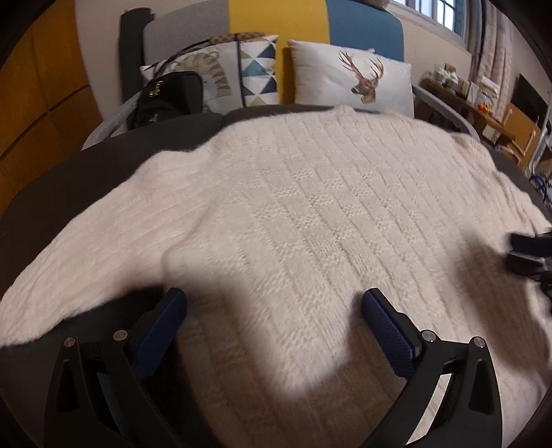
<question>At what distance from the camera does the black bag seen at (169,96) appear? (in cm) Format: JSON</question>
<answer>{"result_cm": 53.8}</answer>
<question>Give me the range from the camera to the spot at pixel (95,245). (in cm) Format: JSON</question>
<answer>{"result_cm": 14.4}</answer>
<question>Please report the distance between the lens and the spot at pixel (133,211). (in cm) Format: JSON</question>
<answer>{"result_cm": 16.7}</answer>
<question>How far is the spot at pixel (133,211) from the black bag seen at (169,96)? (in cm) Format: JSON</question>
<answer>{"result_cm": 60.0}</answer>
